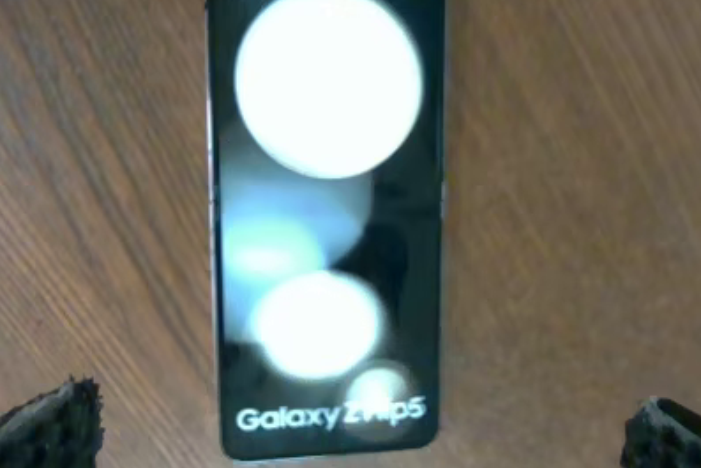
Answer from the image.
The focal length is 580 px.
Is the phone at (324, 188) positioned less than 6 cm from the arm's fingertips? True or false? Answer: false
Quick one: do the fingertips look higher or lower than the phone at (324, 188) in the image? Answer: lower
